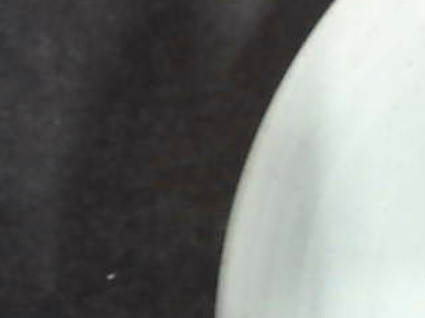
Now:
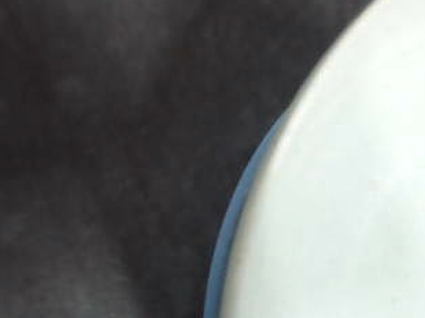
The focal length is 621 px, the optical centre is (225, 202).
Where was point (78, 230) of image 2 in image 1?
out of view
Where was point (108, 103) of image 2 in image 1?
out of view
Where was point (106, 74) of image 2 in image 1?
out of view
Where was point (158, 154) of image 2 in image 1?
out of view
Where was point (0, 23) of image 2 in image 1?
out of view
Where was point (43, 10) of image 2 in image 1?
out of view
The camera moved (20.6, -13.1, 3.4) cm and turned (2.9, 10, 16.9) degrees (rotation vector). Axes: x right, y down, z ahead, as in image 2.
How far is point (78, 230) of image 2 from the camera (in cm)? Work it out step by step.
Same point in image 1: out of view, so can't triangulate
Estimated depth ≈ 18.3 cm
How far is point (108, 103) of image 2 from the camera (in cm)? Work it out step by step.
Same point in image 1: out of view, so can't triangulate
Estimated depth ≈ 18.9 cm
